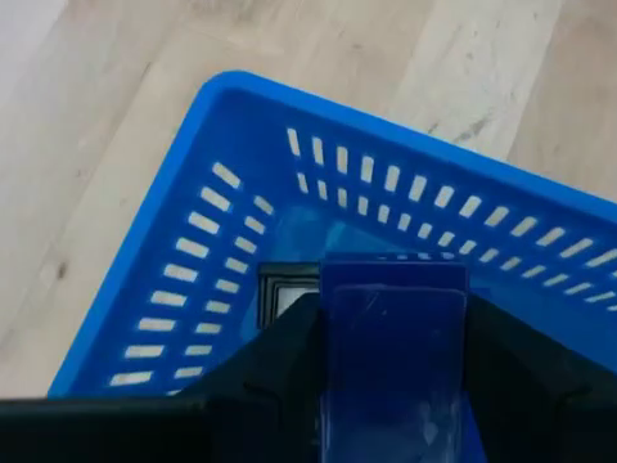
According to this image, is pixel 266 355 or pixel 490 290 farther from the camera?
pixel 490 290

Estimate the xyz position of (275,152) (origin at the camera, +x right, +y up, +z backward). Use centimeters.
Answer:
(-0.9, 2.3, -12.4)

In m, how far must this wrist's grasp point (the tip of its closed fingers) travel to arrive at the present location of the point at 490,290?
0.052

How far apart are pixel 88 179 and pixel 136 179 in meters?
0.020

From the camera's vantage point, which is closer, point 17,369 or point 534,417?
point 534,417

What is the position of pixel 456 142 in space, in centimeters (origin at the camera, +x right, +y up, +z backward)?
(5.6, 3.4, -15.3)

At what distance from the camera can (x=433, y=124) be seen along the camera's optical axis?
156 mm

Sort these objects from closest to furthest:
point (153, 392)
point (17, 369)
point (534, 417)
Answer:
point (534, 417) → point (153, 392) → point (17, 369)

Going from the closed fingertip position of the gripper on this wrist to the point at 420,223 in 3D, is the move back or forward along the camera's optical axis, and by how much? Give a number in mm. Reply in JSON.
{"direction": "forward", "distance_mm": 19}

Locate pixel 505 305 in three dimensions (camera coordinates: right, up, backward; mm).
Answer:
(68, -25, -136)

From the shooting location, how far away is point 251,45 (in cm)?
17.4

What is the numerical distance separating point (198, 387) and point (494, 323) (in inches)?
2.27

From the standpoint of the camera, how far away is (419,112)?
0.158 m

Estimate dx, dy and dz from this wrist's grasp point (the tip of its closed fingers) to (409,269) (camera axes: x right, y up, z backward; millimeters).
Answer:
(1, 12, 21)

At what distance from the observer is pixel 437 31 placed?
164mm

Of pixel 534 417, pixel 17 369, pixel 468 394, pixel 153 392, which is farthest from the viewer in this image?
pixel 17 369

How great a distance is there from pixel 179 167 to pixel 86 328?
4.2cm

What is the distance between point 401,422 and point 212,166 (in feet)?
0.254

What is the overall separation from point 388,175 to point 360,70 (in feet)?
0.240

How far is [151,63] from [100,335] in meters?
0.124

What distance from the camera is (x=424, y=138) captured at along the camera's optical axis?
0.094 meters

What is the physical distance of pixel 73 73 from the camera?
183 millimetres

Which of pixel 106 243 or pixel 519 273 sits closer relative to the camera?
pixel 519 273

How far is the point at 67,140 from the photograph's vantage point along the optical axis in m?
0.177

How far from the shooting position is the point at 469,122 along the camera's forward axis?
0.154m

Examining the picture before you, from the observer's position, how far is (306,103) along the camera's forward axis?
10.0 cm

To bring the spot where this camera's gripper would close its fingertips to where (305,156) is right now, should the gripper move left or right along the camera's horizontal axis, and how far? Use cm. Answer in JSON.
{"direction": "left", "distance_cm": 2.2}
